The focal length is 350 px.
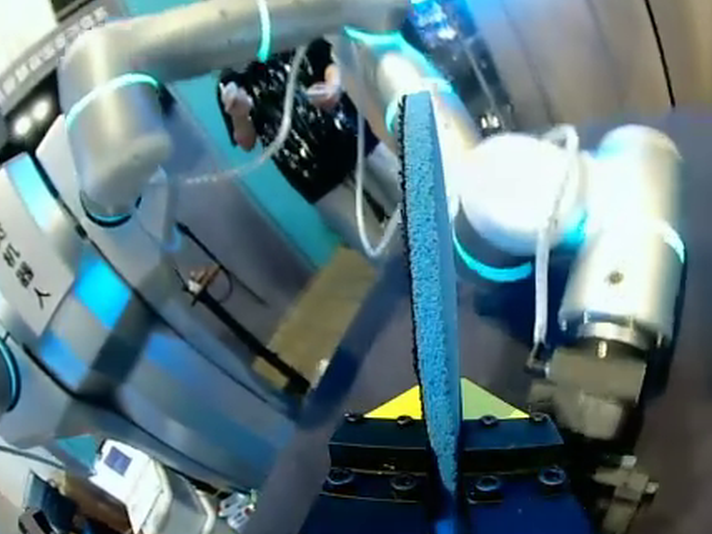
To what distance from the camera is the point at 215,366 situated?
2.445ft

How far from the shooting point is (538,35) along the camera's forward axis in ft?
4.207

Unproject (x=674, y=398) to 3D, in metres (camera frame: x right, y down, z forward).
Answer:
(0.261, 0.122, 0.191)

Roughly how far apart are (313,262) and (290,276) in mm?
224

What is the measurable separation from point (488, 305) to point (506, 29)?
5.640 feet

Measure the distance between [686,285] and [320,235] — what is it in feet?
8.331

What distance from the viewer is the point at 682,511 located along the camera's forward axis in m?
0.126

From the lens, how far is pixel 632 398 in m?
0.151

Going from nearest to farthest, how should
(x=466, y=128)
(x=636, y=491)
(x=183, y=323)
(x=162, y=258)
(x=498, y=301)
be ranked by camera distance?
(x=636, y=491)
(x=466, y=128)
(x=498, y=301)
(x=162, y=258)
(x=183, y=323)

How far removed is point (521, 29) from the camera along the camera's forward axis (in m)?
1.325

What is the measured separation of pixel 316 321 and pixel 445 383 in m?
2.162

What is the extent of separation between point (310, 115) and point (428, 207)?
1244 millimetres

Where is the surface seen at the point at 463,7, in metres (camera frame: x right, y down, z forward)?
(0.509, -1.484, 1.529)

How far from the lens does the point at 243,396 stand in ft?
2.527

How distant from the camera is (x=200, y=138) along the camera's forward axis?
207.4 cm

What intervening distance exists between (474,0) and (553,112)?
30.82 inches

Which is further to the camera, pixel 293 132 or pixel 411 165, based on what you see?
pixel 293 132

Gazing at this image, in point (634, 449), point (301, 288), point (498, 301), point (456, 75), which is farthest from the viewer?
point (301, 288)

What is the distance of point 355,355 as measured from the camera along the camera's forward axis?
0.516 m

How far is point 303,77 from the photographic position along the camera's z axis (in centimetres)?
115.7

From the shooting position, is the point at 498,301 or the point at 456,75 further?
the point at 456,75

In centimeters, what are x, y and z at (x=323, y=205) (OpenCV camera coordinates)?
(-12.8, -23.0, 131.8)

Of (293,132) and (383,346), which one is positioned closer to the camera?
(383,346)
